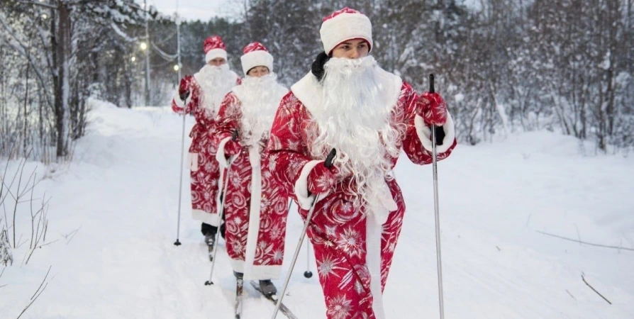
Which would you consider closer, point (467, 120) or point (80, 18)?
point (80, 18)

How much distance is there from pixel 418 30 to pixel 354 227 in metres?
21.7

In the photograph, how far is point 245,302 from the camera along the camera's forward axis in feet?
12.8

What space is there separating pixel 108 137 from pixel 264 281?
8416 millimetres

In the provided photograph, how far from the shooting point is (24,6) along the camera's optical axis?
28.6 ft

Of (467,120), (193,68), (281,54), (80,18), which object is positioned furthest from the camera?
(193,68)

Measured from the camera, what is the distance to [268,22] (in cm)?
2569

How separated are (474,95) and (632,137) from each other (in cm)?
367

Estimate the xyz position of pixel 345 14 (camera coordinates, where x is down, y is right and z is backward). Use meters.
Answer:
(-0.71, 0.14, -2.53)

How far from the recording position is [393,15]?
18.9 metres

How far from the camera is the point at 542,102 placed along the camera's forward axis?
16359 millimetres

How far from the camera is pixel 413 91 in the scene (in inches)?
101

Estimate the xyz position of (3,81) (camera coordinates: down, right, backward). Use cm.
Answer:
(-116, -462, -766)

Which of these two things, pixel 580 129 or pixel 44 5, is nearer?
pixel 44 5

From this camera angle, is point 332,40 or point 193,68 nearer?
point 332,40

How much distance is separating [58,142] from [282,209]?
561 cm

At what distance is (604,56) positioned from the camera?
994 centimetres

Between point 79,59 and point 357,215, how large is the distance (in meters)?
9.36

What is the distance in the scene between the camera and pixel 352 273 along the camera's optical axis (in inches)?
90.4

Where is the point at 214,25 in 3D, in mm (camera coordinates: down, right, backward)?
(-16264, -12402, -62844)

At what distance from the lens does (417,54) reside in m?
19.3

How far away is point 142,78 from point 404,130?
39.3 meters

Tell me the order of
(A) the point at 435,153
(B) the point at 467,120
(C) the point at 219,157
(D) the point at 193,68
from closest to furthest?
(A) the point at 435,153 < (C) the point at 219,157 < (B) the point at 467,120 < (D) the point at 193,68
